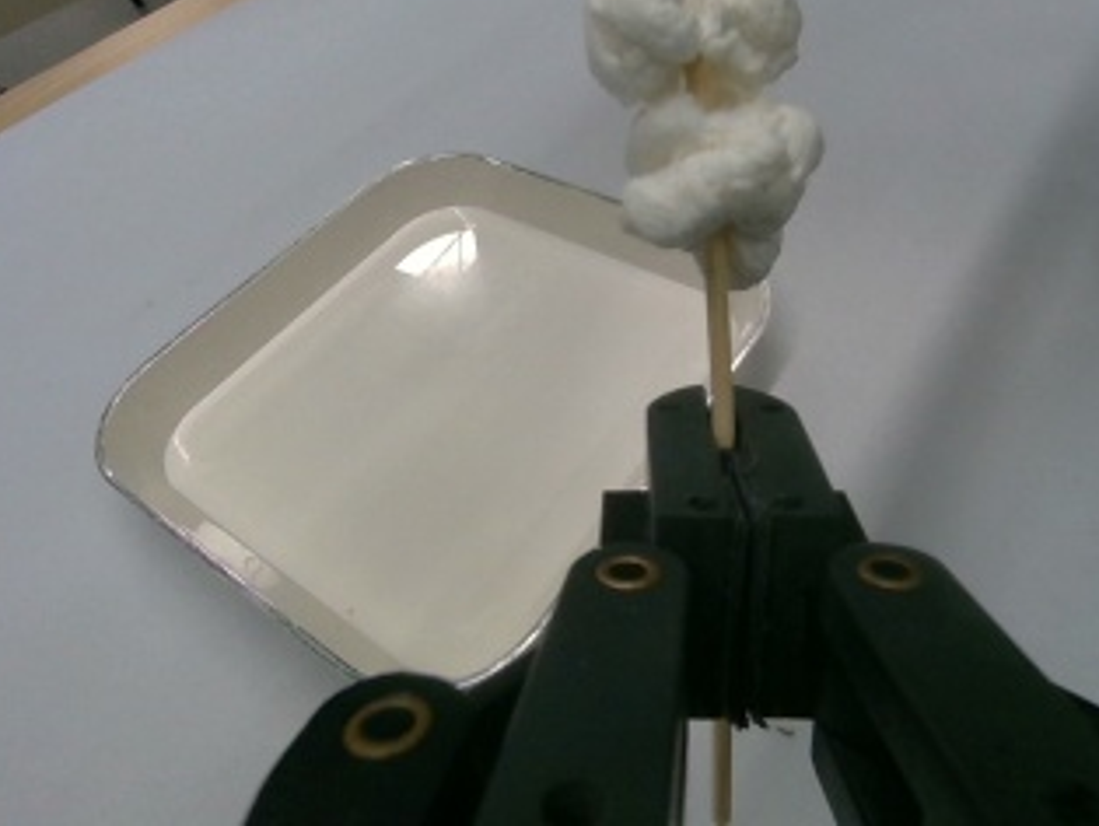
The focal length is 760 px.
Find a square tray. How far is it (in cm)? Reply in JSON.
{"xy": [176, 407], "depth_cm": 22.5}
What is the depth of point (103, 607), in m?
0.194
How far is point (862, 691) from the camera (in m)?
0.063
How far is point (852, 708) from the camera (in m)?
0.069
